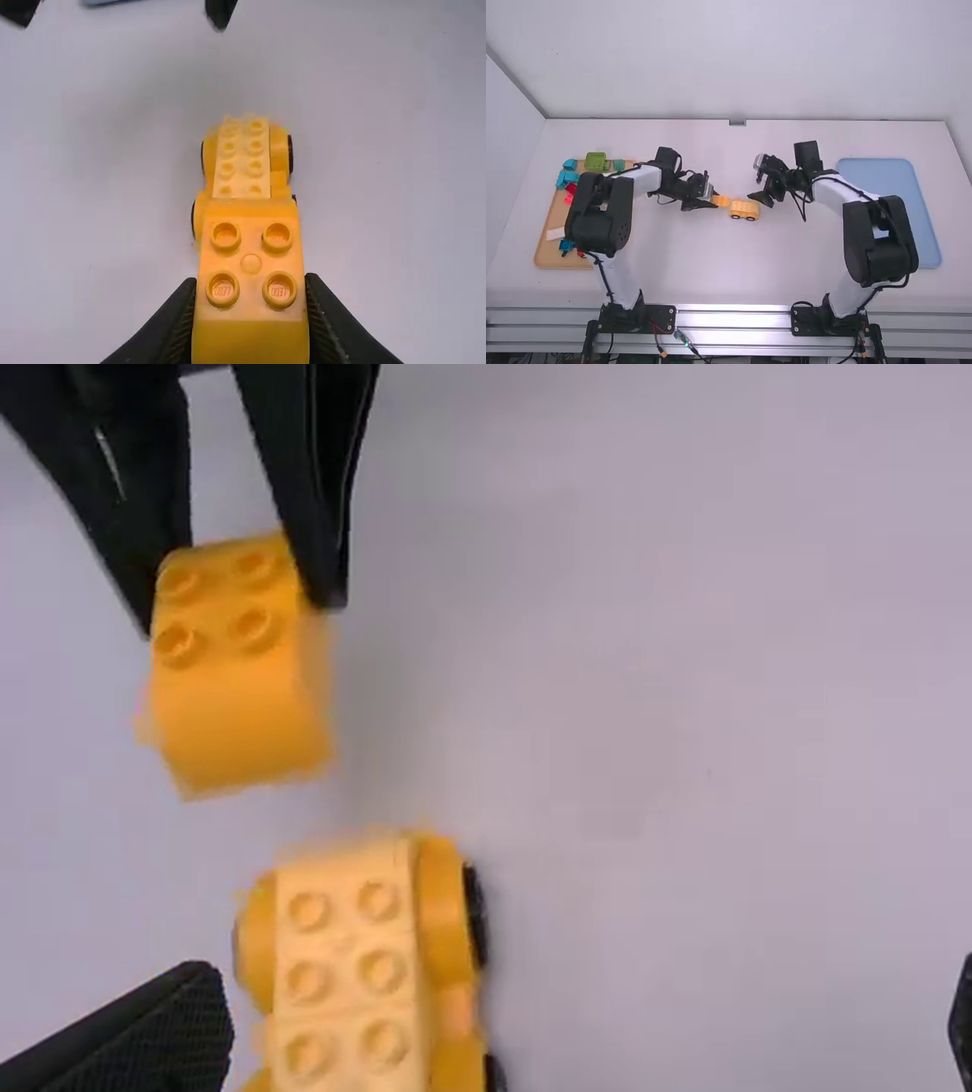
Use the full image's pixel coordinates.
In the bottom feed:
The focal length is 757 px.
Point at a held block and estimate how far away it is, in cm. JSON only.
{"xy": [250, 666], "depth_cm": 15.2}
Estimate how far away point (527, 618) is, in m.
0.27
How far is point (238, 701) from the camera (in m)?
0.15
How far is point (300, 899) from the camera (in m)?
0.18
